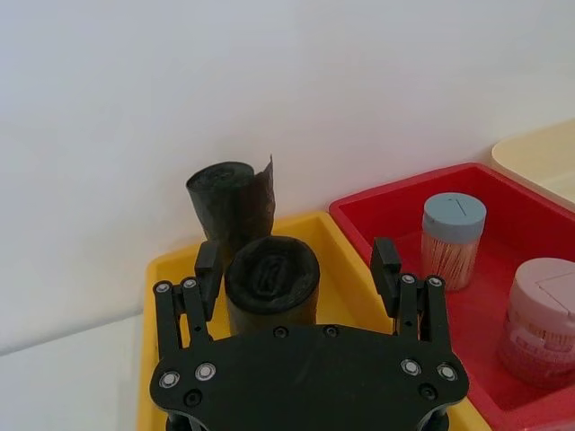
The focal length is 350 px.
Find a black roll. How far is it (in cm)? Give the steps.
Location: (272, 276)
Edges: (225, 289), (319, 276)
Size in pixels = √((319 - 225)² + (289 - 276)²) = 95 px
Actual size ≈ 4.4 cm
Depth = focal length · actual size / size in pixels = 350 · 4.4 / 95 = 16.2 cm
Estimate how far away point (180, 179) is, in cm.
32.8
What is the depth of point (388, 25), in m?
0.322
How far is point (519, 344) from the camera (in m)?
0.246
